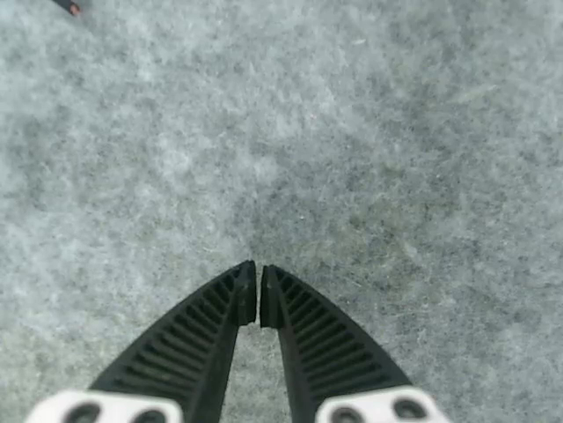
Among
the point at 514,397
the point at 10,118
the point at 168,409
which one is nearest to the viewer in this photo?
the point at 168,409

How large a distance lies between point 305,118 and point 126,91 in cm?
5.7

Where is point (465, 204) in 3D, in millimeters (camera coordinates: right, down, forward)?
(60, -3, 135)

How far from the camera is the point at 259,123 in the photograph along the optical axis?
12.8cm

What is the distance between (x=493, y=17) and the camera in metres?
0.129

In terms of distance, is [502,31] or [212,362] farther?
[502,31]

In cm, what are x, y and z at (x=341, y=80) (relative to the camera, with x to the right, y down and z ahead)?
(1.6, -4.2, 12.8)

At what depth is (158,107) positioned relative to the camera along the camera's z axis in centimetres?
12.6

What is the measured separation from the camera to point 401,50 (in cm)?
12.8

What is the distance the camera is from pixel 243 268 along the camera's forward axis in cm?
12.1

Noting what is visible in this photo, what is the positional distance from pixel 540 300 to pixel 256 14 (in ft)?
0.449

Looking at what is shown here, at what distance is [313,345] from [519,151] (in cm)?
9.8

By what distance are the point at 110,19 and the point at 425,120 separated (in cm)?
10.4

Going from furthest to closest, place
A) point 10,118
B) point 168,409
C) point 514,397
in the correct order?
point 514,397 > point 10,118 > point 168,409

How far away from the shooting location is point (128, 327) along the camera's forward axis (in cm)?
13.3

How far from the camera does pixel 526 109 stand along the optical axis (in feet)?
0.436

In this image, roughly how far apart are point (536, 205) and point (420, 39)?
6.9 cm

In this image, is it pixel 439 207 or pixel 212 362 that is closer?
pixel 212 362

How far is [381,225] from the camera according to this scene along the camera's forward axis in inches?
5.29

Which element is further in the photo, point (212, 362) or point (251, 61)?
point (251, 61)

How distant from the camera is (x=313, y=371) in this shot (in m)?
0.085

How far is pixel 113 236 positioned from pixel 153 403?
72 mm

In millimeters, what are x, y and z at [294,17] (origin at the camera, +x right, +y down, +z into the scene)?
(1, -61, 125)
